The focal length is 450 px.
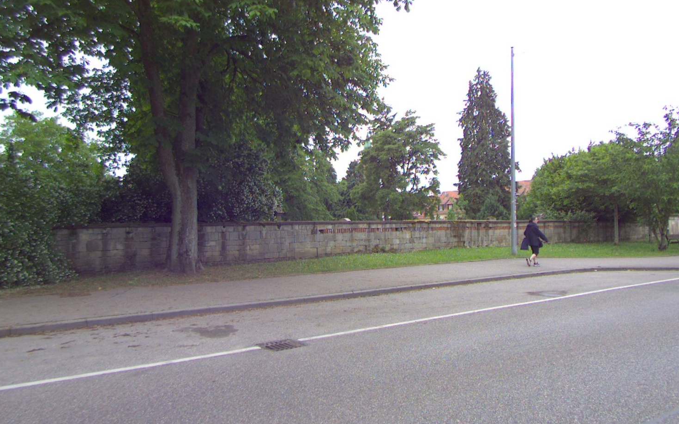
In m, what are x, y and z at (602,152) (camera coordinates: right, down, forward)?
(14.55, -3.20, 26.33)

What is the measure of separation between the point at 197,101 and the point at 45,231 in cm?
491

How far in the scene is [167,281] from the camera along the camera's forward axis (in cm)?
1029

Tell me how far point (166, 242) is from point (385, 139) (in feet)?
144

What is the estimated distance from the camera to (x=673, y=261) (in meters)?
16.7

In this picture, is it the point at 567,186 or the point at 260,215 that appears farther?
the point at 567,186

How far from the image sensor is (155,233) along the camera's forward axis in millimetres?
13442

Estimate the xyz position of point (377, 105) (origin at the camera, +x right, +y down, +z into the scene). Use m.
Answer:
(1.13, -3.08, 13.75)

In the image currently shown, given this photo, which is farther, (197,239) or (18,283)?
(197,239)

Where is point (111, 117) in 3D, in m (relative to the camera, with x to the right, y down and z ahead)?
(-8.30, -3.31, 15.94)

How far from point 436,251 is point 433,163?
39.4m

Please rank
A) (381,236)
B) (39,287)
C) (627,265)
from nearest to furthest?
(39,287), (627,265), (381,236)

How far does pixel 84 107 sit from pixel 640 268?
1897 centimetres

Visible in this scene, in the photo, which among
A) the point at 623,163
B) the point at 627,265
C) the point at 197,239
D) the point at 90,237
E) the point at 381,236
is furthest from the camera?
the point at 623,163

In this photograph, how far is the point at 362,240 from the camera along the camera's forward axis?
1831cm

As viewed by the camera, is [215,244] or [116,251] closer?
[116,251]

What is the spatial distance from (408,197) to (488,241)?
31955 millimetres

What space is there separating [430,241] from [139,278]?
13.6m

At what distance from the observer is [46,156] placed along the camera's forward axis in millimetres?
49605

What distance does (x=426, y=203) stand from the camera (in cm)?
6316

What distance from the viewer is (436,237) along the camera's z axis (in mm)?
21092

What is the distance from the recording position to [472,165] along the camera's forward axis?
185 feet

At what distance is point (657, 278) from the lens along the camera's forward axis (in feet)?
40.0
